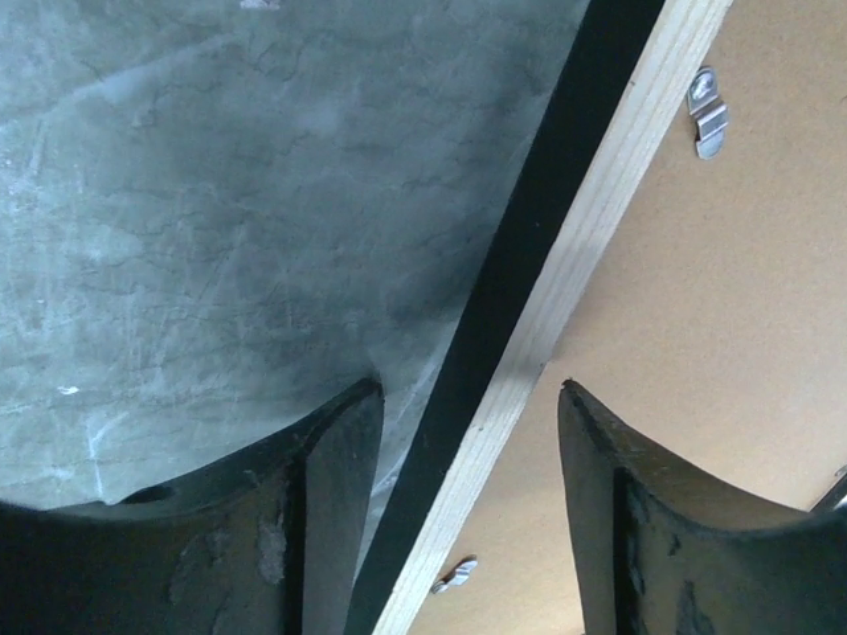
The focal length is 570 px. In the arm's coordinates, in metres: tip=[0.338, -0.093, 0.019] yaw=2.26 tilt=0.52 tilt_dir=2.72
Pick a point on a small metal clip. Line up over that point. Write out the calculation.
Small metal clip: at (703, 98)
Where the gripper would land: (466, 388)
Gap right in the picture ≈ 0.061 m
Gap up in the picture ≈ 0.066 m
Picture right, in the arm's axes = (cos(yaw), sin(yaw)) = (cos(2.26), sin(2.26)) = (-0.636, 0.772)
Picture up, in the arm's axes = (-sin(yaw), cos(yaw)) = (-0.772, -0.636)
Move = gap right * picture right + gap up * picture up = 0.061 * (-0.636, 0.772) + 0.066 * (-0.772, -0.636) = (-0.090, 0.005) m
New position = tip + move = (0.338, -0.093) + (-0.090, 0.005) = (0.248, -0.088) m
Length of the move = sqrt((-0.090)^2 + 0.005^2) = 0.090 m
Lined up already (within 0.02 m)? 0.090 >= 0.02, so no
